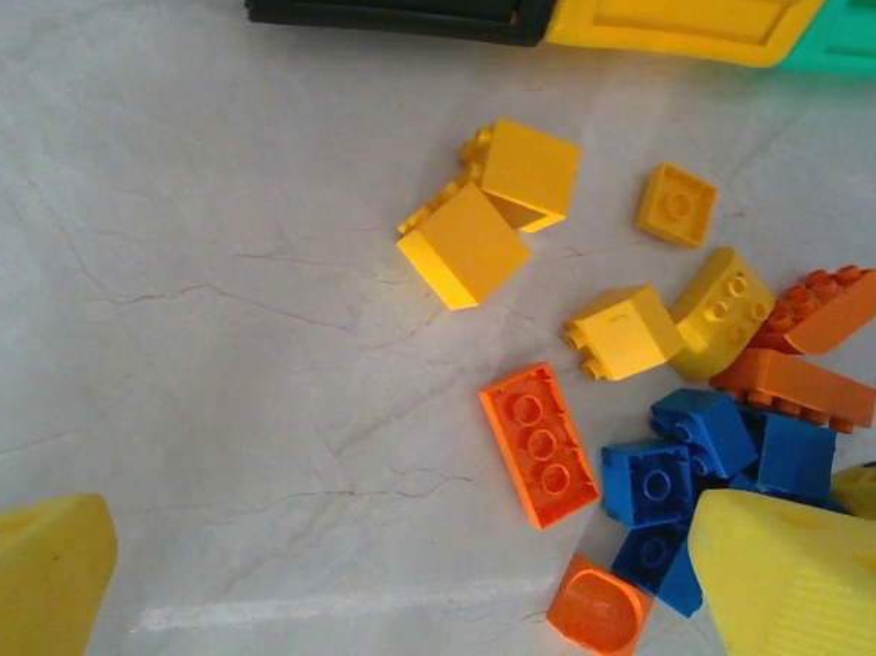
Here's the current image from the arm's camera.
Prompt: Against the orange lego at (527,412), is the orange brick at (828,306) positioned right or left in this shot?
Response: right

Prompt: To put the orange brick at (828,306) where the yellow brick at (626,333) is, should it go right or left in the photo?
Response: left

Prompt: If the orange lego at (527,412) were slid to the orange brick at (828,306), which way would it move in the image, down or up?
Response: up

